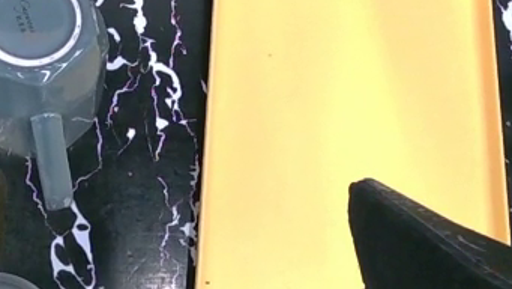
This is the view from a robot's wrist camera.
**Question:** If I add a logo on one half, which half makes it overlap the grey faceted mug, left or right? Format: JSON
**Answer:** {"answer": "left"}

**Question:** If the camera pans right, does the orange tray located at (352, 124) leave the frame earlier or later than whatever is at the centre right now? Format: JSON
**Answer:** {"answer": "later"}

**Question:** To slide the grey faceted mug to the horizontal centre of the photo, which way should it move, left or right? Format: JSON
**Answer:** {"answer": "right"}

